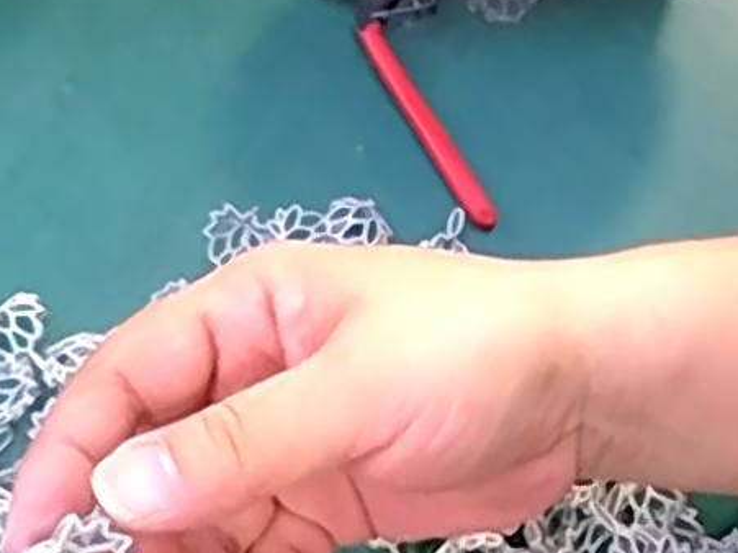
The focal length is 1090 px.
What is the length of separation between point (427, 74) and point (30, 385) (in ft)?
0.579

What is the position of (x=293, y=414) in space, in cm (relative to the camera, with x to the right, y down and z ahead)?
(-1.4, 2.6, 20.5)

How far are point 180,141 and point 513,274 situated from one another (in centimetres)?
20.3

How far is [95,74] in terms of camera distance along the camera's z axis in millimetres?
426

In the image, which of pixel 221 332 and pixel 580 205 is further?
pixel 580 205

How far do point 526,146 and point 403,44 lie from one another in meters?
0.066

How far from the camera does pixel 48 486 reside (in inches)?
8.38

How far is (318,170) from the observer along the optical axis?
393 millimetres

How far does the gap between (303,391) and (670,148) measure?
0.228 m

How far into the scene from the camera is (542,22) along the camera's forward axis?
419mm

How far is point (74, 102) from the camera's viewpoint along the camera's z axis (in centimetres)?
42.0

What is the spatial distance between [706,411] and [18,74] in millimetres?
302

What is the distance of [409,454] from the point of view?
0.209 m

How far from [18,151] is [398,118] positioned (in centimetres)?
14.1

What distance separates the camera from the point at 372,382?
0.671ft

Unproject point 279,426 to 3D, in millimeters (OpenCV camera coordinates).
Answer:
(-17, 28, 205)

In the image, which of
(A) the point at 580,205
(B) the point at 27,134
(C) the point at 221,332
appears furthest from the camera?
(B) the point at 27,134

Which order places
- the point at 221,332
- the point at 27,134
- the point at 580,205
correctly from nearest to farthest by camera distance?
the point at 221,332 < the point at 580,205 < the point at 27,134

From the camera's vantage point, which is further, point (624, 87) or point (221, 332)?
point (624, 87)

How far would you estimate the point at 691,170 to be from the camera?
379 millimetres

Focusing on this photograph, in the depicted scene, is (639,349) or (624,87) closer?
(639,349)

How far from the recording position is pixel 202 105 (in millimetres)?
414

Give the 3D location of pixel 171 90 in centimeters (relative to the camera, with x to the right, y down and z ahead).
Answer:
(-7.5, -7.1, 41.9)
